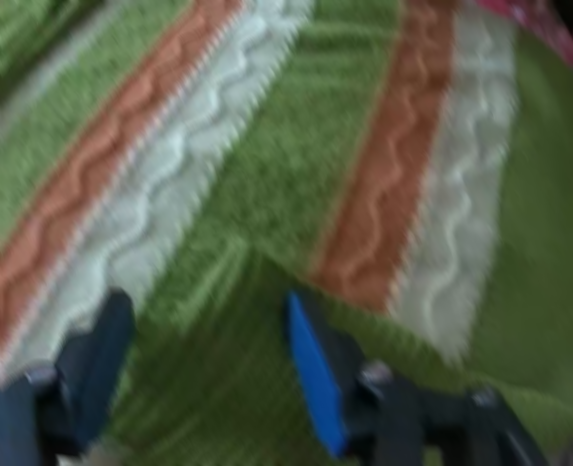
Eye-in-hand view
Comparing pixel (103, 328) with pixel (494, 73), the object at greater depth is pixel (494, 73).
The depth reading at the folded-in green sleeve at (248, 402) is 10.8cm.
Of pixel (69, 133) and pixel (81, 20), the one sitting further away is pixel (81, 20).
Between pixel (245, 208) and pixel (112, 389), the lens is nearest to pixel (112, 389).
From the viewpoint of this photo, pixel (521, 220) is 14.5cm away.
